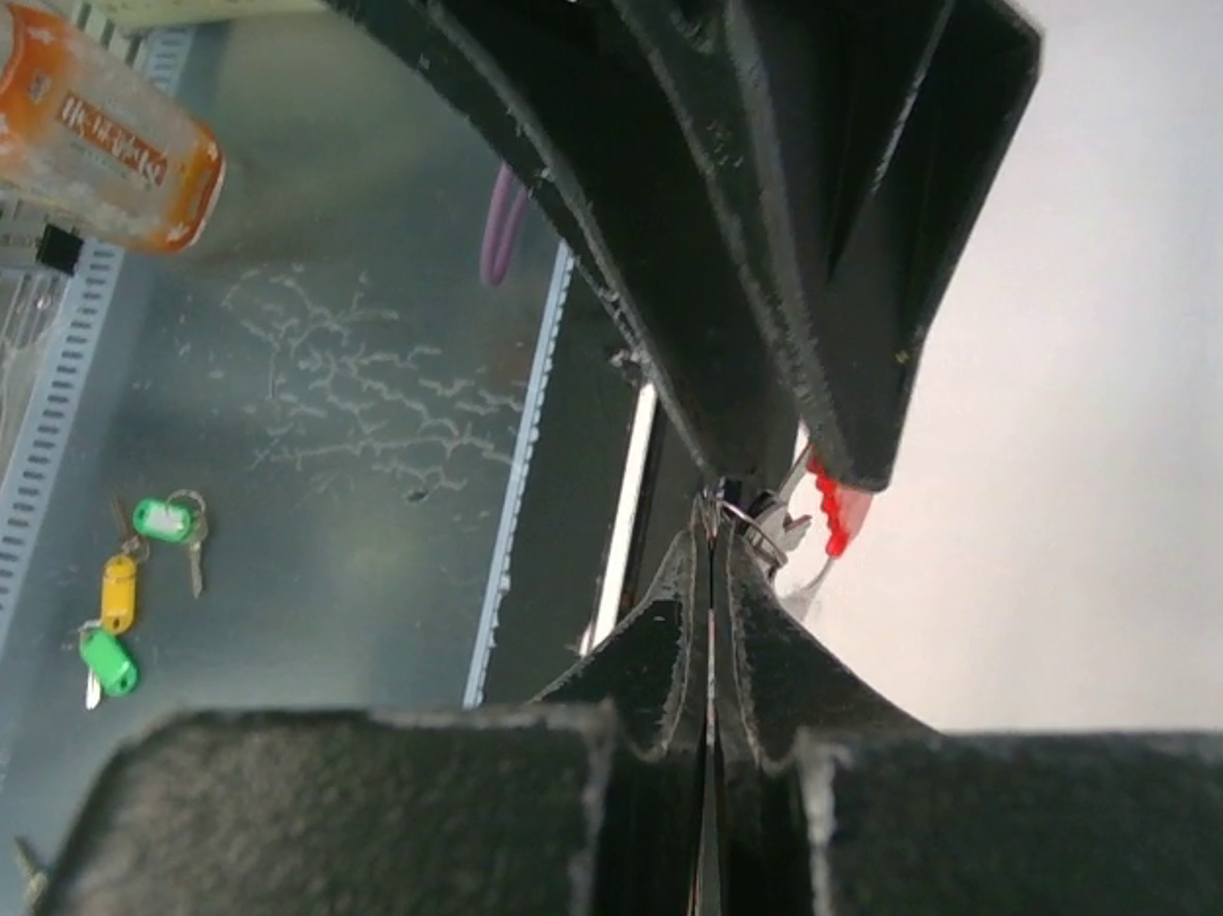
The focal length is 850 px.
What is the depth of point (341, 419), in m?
0.529
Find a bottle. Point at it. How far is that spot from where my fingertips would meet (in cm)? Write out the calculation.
Where the fingertips would meet: pixel (712, 548), depth ≈ 14.9 cm
Bottle: pixel (61, 120), depth ≈ 47.2 cm
Ahead = object depth - fingertip depth = 47.2 - 14.9 = 32.3 cm
Right of the fingertips ≈ -37.2 cm
Down from the fingertips ≈ -20.5 cm
Distance = √(ahead² + right² + down²) = √(32.3² + (-37.2)² + (-20.5)²) = 53.4 cm
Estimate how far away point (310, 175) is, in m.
0.578
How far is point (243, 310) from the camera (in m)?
0.564
